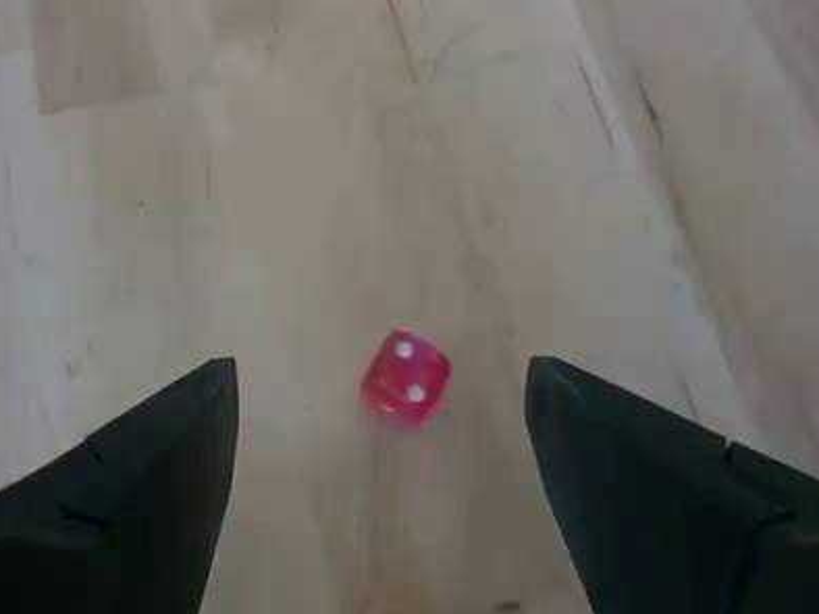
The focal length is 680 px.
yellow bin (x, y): not in view
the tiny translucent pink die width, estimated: 14 millimeters
